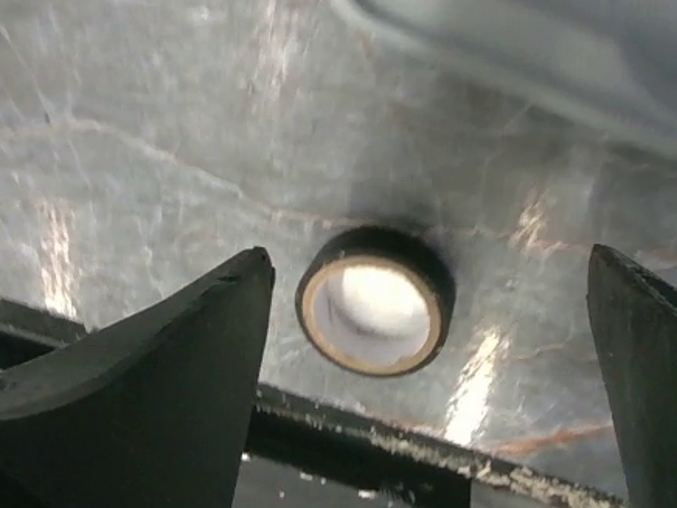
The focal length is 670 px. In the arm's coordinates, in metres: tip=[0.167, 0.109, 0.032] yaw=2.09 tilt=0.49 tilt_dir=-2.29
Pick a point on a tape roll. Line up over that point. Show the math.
Tape roll: at (376, 291)
Going straight down, the gripper lands at: (448, 207)
Error right in the image ≈ -0.017 m
Error up in the image ≈ -0.022 m
Image right, in the arm's axes = (cos(yaw), sin(yaw)) = (cos(2.09), sin(2.09)) = (-0.496, 0.868)
Image up, in the arm's axes = (-sin(yaw), cos(yaw)) = (-0.868, -0.496)
Move = error right * image right + error up * image up = -0.017 * (-0.496, 0.868) + (-0.022) * (-0.868, -0.496) = (0.028, -0.004) m
New position = tip + move = (0.167, 0.109) + (0.028, -0.004) = (0.195, 0.105) m
Length of the move = sqrt(0.028^2 + (-0.004)^2) = 0.028 m
Already lined up (within 0.02 m)? 0.028 >= 0.02, so no
